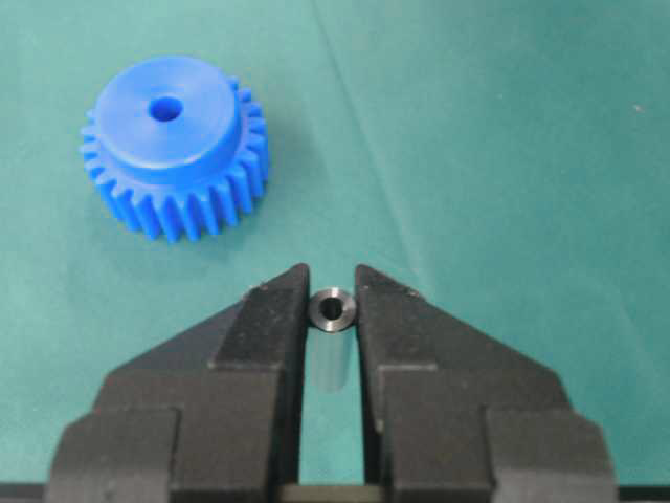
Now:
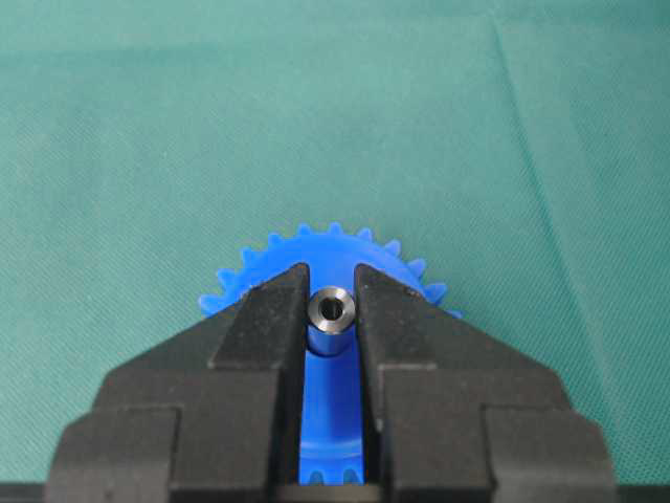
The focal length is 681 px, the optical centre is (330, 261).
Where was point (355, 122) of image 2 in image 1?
[201, 18]
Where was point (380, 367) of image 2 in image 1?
on the gripper
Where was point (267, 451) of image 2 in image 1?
on the gripper
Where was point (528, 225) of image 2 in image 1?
[323, 69]
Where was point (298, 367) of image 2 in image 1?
on the gripper
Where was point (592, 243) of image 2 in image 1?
[367, 76]
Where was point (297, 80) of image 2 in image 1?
out of view
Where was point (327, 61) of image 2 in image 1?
out of view
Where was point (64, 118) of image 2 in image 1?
out of view
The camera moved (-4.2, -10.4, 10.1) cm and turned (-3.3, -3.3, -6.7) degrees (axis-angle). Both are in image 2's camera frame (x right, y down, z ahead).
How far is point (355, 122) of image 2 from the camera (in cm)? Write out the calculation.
Same point in image 1: (201, 18)
Lens distortion: small
With the camera's turn undone = (201, 18) rotated by (3.3, 3.3, 6.7) degrees = (271, -36)
Disparity in y = -36 - 122 = -158 px
Pixels from centre = -36 - 261 = -297 px
Depth = (focal length * move down - pixels from centre * move ahead) / disparity = (681 * (-10.4) - (-297) * 10.1) / (-158) = (-7082.4 - (-2999.7)) / (-158) = -4082.7 / (-158) = 25.8 cm
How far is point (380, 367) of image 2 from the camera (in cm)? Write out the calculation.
Same point in image 1: it moves with the camera, so can't triangulate
Estimated depth ~ 10.0 cm
